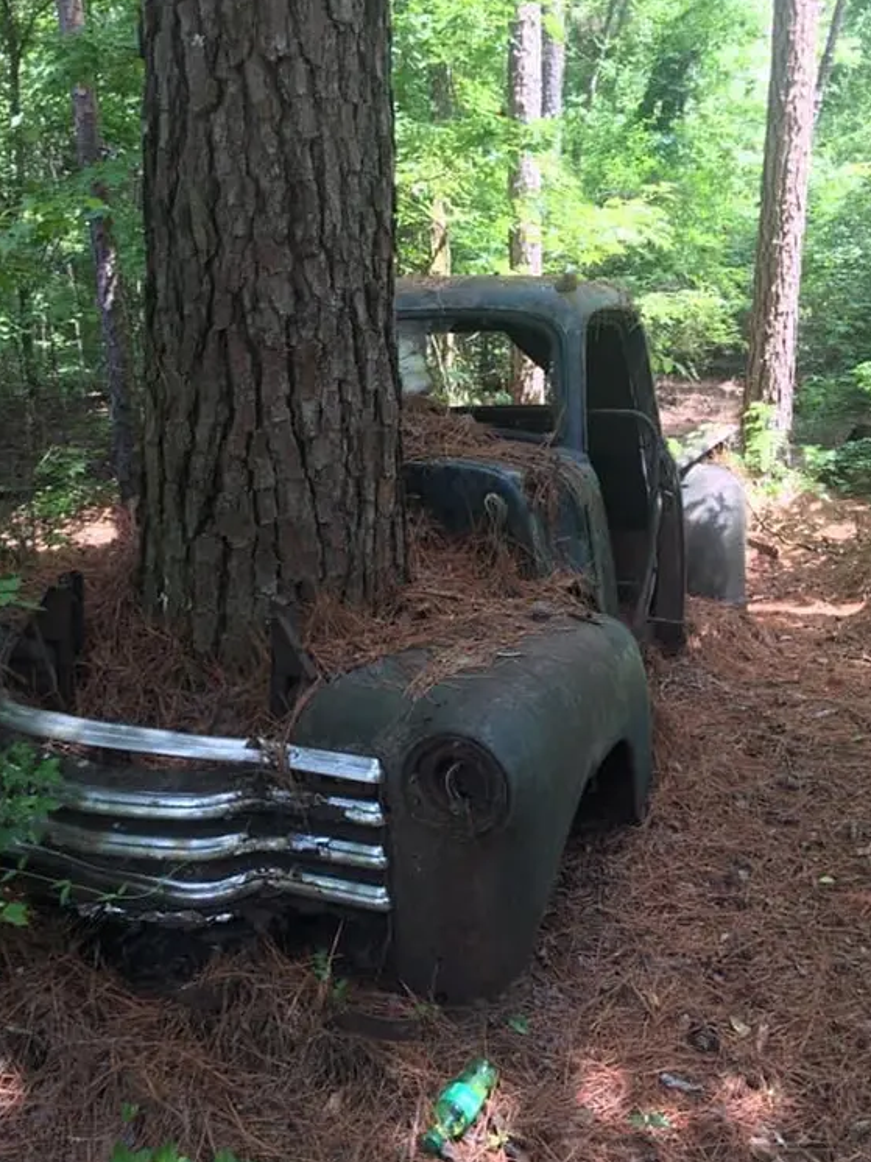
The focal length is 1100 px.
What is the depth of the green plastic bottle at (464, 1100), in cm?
252.5
